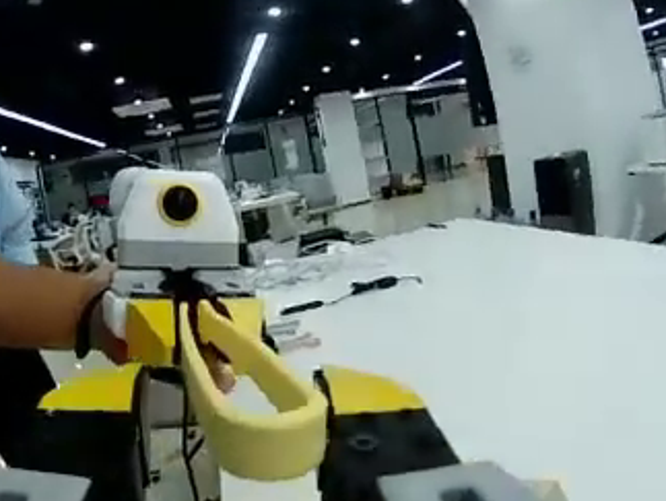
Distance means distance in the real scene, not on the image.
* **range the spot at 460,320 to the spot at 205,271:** 2.6 feet.
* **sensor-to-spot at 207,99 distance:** 16.3 feet.
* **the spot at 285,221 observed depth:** 18.7 feet.
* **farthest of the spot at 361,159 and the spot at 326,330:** The spot at 361,159.
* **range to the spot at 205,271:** 0.9 feet.
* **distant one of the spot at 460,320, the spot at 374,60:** The spot at 374,60.
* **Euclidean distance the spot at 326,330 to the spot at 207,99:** 15.4 feet.
